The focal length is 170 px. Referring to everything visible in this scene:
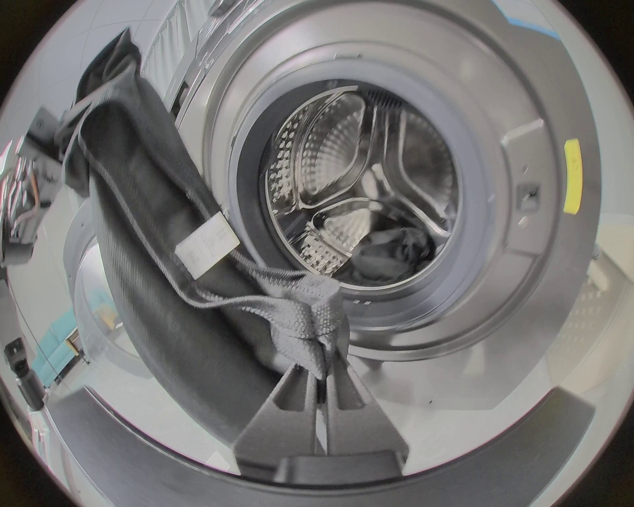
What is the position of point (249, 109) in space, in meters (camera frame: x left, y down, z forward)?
(0.078, -0.165, 0.153)

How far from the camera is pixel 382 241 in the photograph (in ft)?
1.276

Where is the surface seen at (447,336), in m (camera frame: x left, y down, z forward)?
(-0.160, 0.102, 0.168)

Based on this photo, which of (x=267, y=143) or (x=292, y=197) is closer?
(x=267, y=143)

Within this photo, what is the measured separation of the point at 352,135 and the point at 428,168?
20.1 centimetres

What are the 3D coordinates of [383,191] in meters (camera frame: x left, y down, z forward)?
(-0.164, -0.152, 0.394)

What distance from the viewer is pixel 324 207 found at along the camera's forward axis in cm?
51.5

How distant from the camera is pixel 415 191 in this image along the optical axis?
0.365 metres

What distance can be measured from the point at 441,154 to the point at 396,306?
35.7 centimetres

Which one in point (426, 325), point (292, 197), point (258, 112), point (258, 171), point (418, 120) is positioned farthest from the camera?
point (292, 197)

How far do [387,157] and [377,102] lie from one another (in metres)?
0.138

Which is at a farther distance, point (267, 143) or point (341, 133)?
point (341, 133)

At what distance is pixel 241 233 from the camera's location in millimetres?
279

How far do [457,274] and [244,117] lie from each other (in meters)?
0.286

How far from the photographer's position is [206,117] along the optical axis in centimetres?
18.0

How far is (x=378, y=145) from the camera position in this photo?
1.131ft

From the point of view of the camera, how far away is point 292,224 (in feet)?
1.596

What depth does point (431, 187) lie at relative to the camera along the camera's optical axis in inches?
13.82

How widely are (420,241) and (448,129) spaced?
0.310 m

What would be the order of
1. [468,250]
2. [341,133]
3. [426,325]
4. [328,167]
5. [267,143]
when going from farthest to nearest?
[328,167], [341,133], [267,143], [426,325], [468,250]

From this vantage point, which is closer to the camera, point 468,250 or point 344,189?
point 468,250

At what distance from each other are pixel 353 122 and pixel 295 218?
308 millimetres

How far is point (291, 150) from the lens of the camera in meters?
0.432
